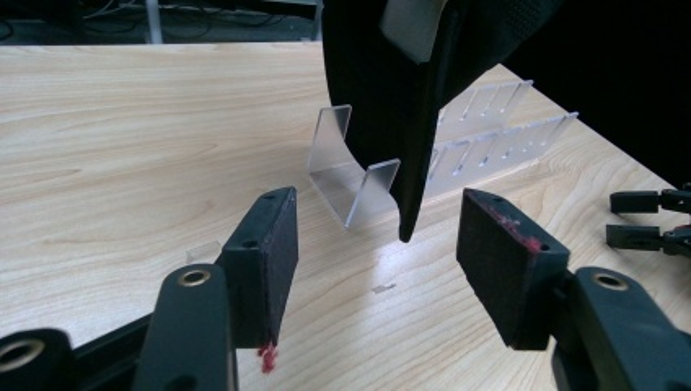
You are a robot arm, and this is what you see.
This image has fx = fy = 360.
Query: Distance, pixel <380, 180> to pixel <406, 364>, in meters? Digits only.
Result: 0.122
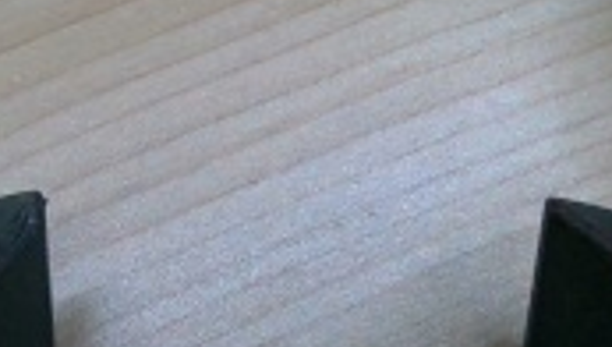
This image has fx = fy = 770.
Query: Distance, pixel <217, 118> to pixel <603, 302>, in meters? Digits only.
Result: 0.066
